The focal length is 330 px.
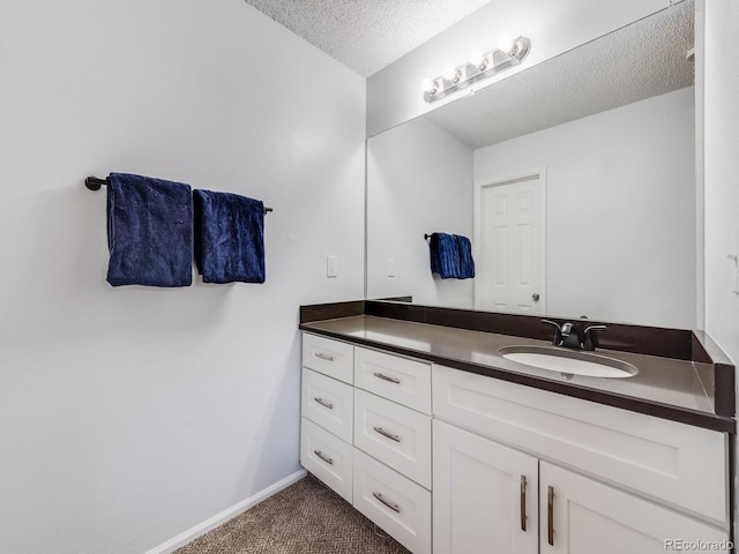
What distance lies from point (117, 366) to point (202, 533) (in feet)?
2.71

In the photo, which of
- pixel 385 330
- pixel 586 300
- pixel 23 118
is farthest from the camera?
pixel 385 330

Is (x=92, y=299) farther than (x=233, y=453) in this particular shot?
No

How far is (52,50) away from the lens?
107cm

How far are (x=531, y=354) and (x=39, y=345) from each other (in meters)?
1.70

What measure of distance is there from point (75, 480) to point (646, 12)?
2.56 m

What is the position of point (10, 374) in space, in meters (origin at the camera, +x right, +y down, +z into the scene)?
(-1.10, 0.30, 1.01)

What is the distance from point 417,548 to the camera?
119 cm

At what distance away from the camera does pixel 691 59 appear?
1091mm

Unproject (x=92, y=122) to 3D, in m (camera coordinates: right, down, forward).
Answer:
(-0.96, -0.53, 1.14)

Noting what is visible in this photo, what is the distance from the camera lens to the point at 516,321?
1.46m

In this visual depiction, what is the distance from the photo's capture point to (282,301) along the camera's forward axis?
169 cm

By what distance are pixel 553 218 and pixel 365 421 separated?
1.18 meters

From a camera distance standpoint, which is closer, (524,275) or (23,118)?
(23,118)

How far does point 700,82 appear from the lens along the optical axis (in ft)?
3.45

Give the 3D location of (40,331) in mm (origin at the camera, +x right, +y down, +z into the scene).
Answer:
(-1048, 175, 1050)

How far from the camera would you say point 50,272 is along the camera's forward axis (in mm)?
1063

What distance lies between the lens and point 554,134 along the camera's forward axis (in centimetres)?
141

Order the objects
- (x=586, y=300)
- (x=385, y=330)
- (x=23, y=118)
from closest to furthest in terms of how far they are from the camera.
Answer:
(x=23, y=118) → (x=586, y=300) → (x=385, y=330)

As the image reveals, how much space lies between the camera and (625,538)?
0.77m

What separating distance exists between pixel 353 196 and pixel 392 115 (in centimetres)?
54

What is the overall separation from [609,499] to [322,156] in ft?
6.02
